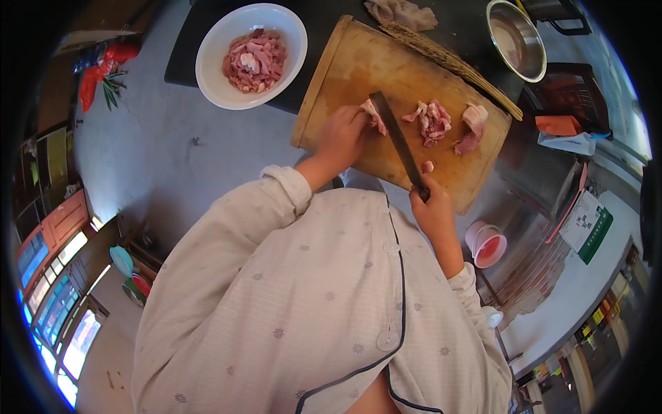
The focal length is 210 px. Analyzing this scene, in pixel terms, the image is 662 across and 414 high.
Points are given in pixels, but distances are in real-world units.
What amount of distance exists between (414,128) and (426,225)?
21.0cm

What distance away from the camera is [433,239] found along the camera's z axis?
0.32 m

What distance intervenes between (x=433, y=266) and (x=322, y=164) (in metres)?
0.23

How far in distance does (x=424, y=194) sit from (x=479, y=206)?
1.60 meters

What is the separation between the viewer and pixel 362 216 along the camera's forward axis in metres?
0.28

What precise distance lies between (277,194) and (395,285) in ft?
0.71

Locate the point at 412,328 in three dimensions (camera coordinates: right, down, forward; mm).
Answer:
(64, 92, 144)

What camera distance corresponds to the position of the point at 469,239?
155.4 cm

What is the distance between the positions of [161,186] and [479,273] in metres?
2.85

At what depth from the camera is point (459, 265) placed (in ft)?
1.00

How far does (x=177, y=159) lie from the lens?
4.130ft

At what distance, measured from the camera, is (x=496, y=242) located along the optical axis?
57.19 inches

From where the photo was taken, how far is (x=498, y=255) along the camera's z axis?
134.7cm

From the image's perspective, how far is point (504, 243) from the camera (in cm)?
131.1

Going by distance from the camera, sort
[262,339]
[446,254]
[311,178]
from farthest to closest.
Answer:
[311,178] → [446,254] → [262,339]

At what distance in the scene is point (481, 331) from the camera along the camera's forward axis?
0.772ft

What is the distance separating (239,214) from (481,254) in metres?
1.82

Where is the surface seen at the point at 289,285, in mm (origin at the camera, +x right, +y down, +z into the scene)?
(-33, 53, 150)

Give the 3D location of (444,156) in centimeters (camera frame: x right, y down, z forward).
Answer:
(25.6, -13.4, 42.6)

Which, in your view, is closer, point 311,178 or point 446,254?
point 446,254

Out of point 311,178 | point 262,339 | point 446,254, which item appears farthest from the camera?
point 311,178
